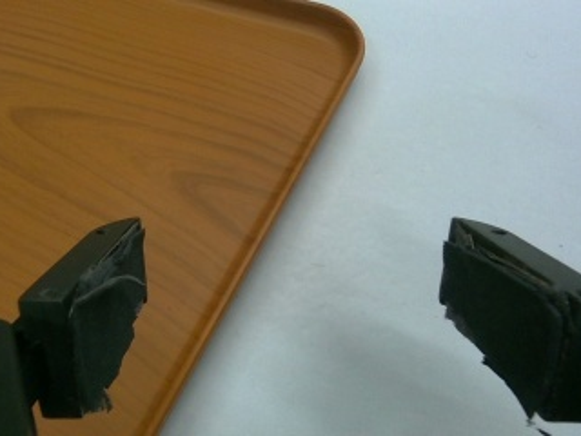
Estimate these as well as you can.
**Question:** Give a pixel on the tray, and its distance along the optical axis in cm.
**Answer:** [57, 117], 18.8 cm

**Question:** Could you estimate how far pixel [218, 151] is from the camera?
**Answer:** About 17.6 cm

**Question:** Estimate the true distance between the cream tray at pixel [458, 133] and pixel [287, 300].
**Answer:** Not in the image

